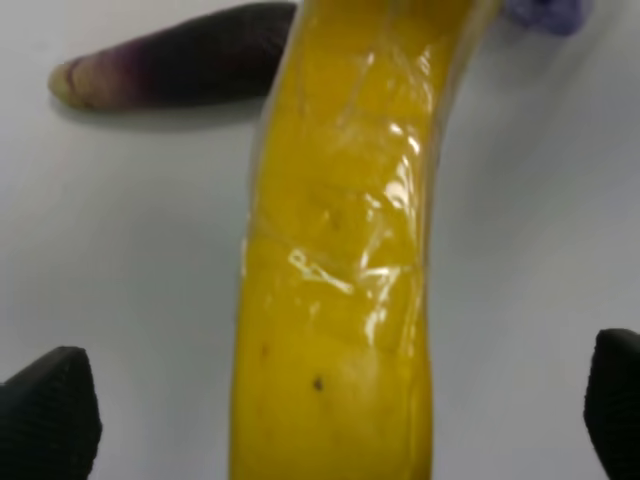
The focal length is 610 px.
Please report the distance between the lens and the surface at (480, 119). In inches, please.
approximately 12.3 in
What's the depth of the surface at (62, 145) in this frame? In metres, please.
approximately 0.342 m
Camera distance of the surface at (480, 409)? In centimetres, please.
approximately 29.7 cm
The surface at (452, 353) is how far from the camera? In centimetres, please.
approximately 30.1 cm
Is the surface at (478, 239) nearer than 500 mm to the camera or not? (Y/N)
Y
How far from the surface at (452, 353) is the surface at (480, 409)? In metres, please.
approximately 0.029 m
